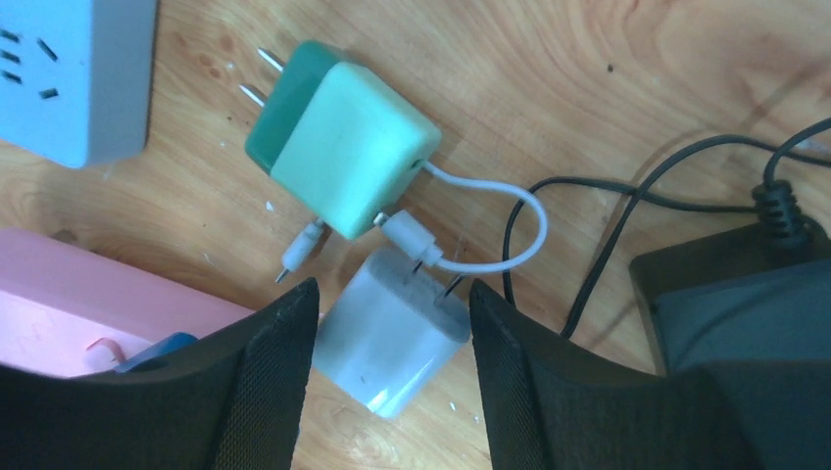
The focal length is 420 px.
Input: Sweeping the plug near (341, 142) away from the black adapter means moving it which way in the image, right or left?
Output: left
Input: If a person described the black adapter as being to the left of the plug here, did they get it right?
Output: no
